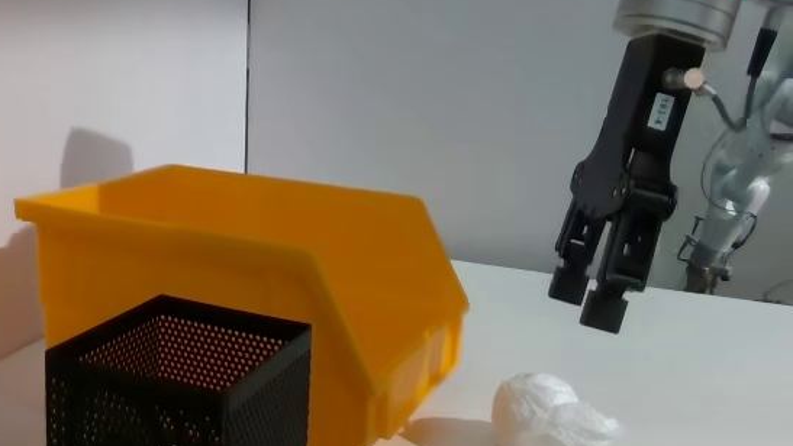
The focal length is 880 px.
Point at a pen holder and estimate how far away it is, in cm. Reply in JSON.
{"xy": [179, 400], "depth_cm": 28.6}
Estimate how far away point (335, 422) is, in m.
0.415
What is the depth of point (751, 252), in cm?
220.3
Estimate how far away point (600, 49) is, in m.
0.779
